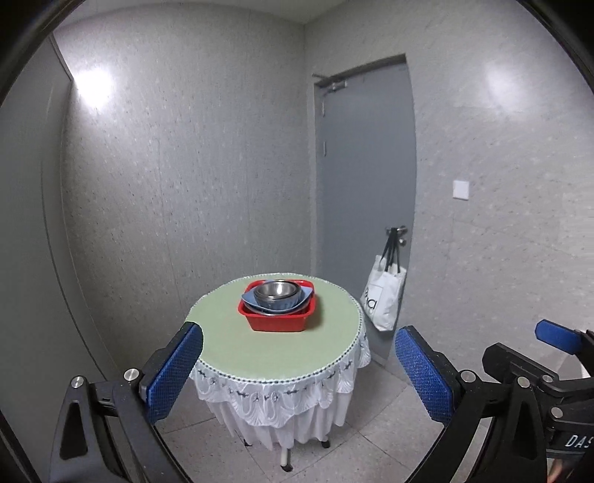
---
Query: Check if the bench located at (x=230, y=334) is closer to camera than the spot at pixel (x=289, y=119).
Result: yes
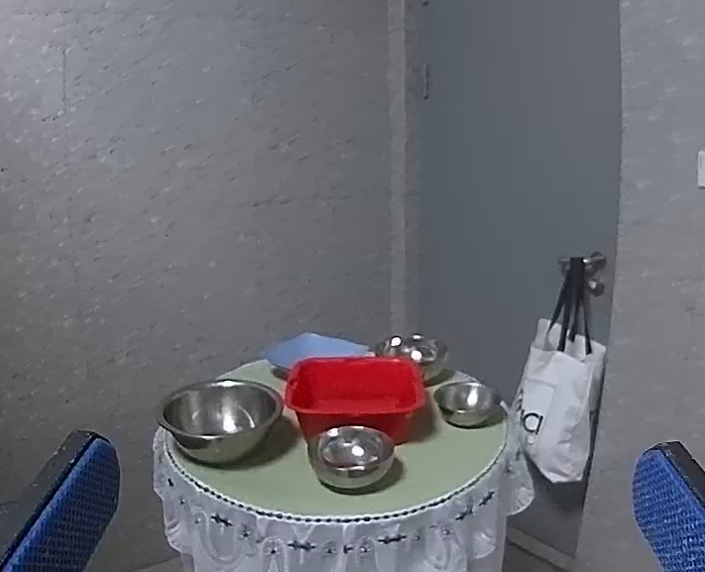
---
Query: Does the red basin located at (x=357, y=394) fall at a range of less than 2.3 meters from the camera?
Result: yes
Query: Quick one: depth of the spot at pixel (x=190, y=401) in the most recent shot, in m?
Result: 1.2
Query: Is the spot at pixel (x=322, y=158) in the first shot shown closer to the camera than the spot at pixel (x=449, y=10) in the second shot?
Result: yes
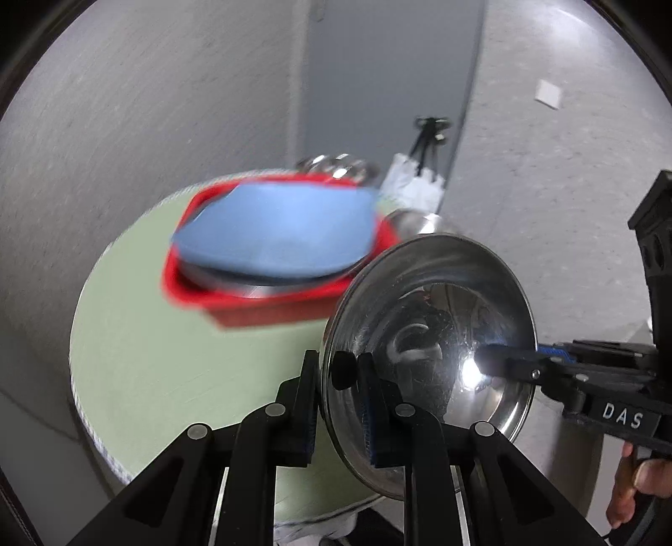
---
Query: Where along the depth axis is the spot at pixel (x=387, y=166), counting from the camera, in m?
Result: 1.2
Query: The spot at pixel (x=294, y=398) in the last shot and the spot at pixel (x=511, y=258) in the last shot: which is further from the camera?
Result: spot at pixel (x=511, y=258) in the last shot
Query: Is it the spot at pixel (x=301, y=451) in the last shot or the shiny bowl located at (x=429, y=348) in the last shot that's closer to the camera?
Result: spot at pixel (x=301, y=451) in the last shot
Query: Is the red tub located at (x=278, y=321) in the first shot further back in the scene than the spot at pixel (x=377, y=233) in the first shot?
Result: no
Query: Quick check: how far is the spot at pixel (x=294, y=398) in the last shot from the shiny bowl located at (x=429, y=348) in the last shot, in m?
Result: 0.1
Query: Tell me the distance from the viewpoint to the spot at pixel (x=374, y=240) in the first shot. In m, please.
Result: 1.4
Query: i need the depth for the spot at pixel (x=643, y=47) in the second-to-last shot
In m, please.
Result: 1.5
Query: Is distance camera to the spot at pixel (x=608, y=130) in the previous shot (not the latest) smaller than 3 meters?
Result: yes
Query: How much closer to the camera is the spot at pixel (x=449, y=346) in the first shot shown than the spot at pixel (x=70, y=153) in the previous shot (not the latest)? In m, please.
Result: 0.7
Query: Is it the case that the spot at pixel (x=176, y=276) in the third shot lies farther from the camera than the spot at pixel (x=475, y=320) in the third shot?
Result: yes
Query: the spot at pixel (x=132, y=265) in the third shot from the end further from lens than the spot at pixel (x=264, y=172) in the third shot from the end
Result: no
